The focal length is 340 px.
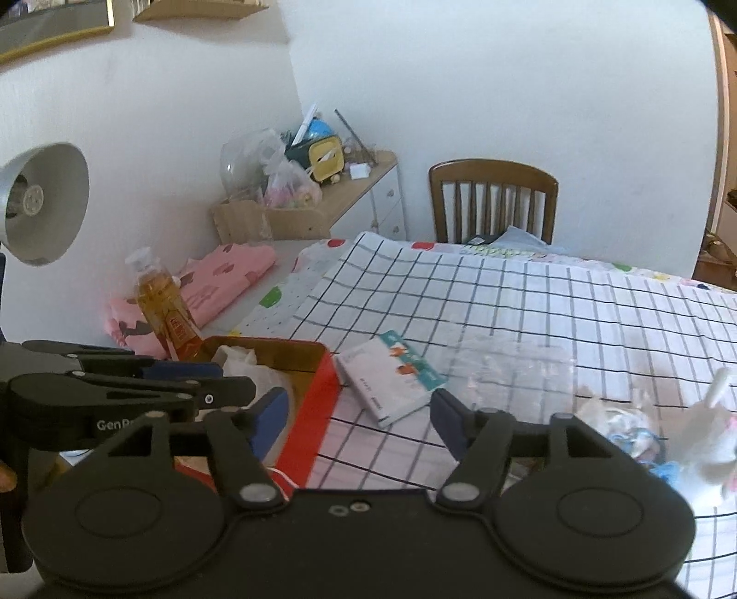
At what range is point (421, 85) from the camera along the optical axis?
0.967 m

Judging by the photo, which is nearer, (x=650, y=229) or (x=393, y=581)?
(x=393, y=581)

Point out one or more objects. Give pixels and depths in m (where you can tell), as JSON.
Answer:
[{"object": "crinkly clear plastic bag", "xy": [511, 369]}, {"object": "counter", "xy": [530, 295], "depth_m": 0.471}]

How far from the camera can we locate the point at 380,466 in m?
0.309

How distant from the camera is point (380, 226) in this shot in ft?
3.458

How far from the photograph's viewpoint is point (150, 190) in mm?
656

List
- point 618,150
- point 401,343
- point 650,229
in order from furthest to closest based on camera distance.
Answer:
point 650,229
point 618,150
point 401,343

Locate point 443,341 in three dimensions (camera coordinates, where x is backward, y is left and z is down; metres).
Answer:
(-0.432, -0.105, 0.034)

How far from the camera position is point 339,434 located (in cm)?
34.8

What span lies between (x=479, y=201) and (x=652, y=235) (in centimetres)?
71.5

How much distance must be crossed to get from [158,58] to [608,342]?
3.559ft

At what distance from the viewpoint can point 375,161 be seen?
1.119 metres

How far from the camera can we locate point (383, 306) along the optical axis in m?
0.512

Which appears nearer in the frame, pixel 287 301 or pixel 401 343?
pixel 401 343

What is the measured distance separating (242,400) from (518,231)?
1.075 metres

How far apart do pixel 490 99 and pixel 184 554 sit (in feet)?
4.062

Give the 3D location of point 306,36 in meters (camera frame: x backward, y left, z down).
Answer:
(-0.952, 0.206, -1.032)

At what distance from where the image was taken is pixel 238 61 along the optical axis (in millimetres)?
803
